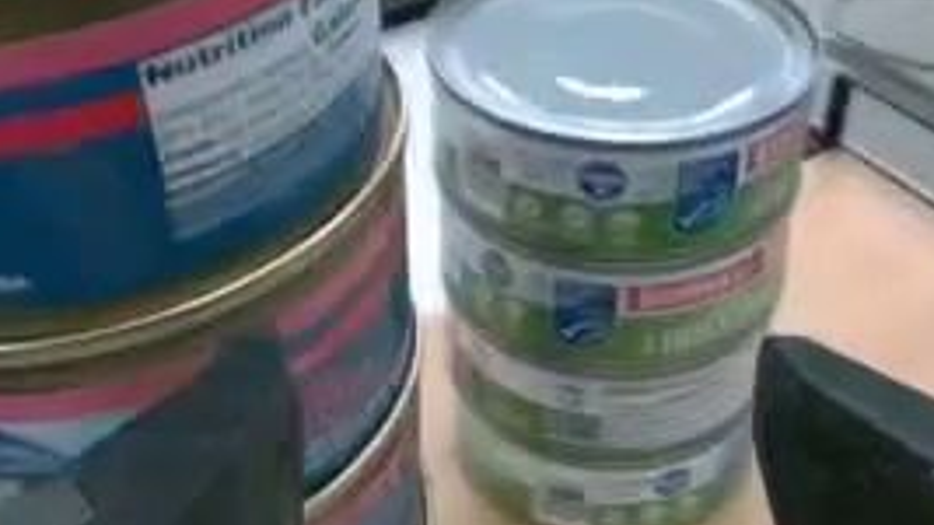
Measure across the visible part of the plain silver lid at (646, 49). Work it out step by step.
True size ≈ 8.2 cm
Edges: (432, 49), (813, 49)
Size in pixels = 813 − 432 = 381 px
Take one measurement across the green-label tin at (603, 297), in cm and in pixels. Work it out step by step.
True size ≈ 7.4 cm
Edges: (450, 293), (775, 303)
Size in pixels = √((775 − 450)² + (303 − 293)²) = 325 px
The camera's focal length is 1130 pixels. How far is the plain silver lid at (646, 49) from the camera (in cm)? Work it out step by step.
Distance = focal length × true size / size in pixels = 1130 × 8.2 / 381 = 24.3 cm
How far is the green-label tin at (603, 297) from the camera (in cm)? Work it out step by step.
Distance = focal length × true size / size in pixels = 1130 × 7.4 / 325 = 25.7 cm
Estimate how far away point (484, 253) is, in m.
0.25
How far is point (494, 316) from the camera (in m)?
0.26
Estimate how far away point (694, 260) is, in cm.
23.3
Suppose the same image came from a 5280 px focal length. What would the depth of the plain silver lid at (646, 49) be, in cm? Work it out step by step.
Distance = focal length × true size / size in pixels = 5280 × 8.2 / 381 = 113.6 cm
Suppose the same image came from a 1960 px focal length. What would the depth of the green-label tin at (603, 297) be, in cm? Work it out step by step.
Distance = focal length × true size / size in pixels = 1960 × 7.4 / 325 = 44.6 cm
